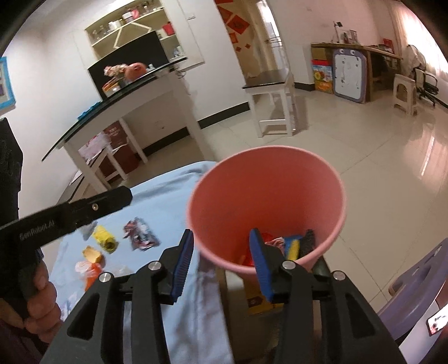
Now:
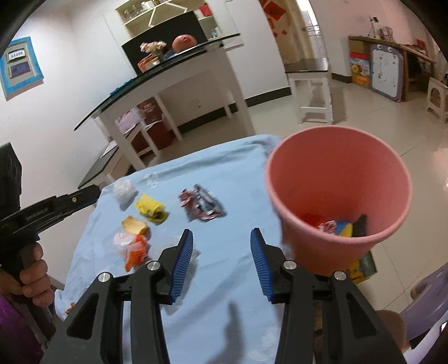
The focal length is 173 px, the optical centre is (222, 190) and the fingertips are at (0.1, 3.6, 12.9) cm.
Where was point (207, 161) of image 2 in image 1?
[149, 193]
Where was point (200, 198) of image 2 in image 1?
[138, 230]
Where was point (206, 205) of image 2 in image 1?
[144, 236]
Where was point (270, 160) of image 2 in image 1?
[193, 191]
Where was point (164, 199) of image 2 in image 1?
[114, 230]
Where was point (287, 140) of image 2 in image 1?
[215, 167]
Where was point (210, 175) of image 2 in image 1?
[150, 206]
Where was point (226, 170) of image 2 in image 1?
[164, 201]
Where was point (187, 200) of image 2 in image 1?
[128, 231]
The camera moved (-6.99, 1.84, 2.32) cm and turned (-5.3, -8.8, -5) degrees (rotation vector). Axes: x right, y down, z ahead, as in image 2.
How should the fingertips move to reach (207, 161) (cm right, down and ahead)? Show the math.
Same point in image 1: (149, 193)
Lens distortion: too large to triangulate
Estimated depth ≈ 35.1 cm
Right of the camera = (x − centre x) × depth / focal length = (207 − 222) × 35.1 / 173 = -3.0 cm
Down from the camera = (y − centre y) × depth / focal length = (161 − 190) × 35.1 / 173 = -5.9 cm
Offset = (right, down, depth) − fingertips = (-3.0, -5.9, 35.1) − (0.1, 3.6, 12.9) = (-3.1, -9.5, 22.2) cm
Between the fingers? no
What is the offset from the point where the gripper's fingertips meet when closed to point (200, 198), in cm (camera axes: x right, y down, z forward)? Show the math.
Same point in image 1: (138, 230)
Lens distortion: too large to triangulate
Estimated depth ≈ 25.3 cm
Right of the camera = (x − centre x) × depth / focal length = (200 − 222) × 25.3 / 173 = -3.2 cm
Down from the camera = (y − centre y) × depth / focal length = (198 − 190) × 25.3 / 173 = 1.2 cm
Offset = (right, down, depth) − fingertips = (-3.2, 1.2, 25.3) − (0.1, 3.6, 12.9) = (-3.3, -2.4, 12.4) cm
Between the fingers? no
